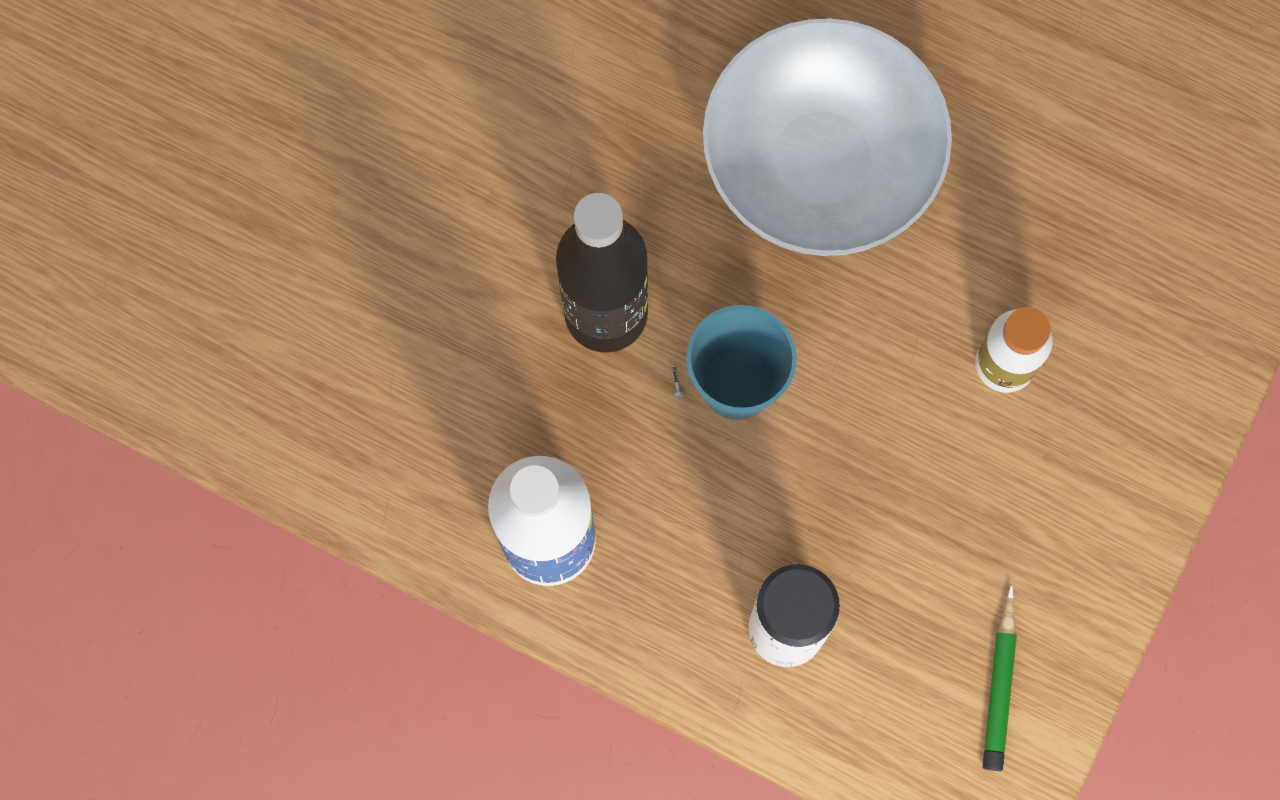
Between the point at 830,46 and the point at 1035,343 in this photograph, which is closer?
the point at 1035,343

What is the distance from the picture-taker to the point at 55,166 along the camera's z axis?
5.376ft

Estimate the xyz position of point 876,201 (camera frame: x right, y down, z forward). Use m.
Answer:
(0.170, -0.143, 1.621)

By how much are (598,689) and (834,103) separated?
1.500ft

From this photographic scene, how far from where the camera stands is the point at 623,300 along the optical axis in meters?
1.480

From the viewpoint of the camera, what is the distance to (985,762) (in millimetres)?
1530

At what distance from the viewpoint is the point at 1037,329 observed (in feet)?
4.942

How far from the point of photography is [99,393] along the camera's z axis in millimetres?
1602

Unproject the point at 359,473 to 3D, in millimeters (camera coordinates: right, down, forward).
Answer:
(-198, 52, 1588)

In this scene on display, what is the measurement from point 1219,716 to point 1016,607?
71.5 cm

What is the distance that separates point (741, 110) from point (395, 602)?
788mm

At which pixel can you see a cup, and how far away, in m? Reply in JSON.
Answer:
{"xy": [741, 360], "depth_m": 1.600}

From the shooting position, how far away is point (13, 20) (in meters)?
1.663

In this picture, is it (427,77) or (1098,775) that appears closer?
(427,77)

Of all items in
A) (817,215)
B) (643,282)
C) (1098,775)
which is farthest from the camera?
(1098,775)

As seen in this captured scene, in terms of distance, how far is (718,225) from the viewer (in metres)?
1.626

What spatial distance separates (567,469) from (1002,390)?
34.3 centimetres

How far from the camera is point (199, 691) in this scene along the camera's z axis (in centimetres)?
220.3
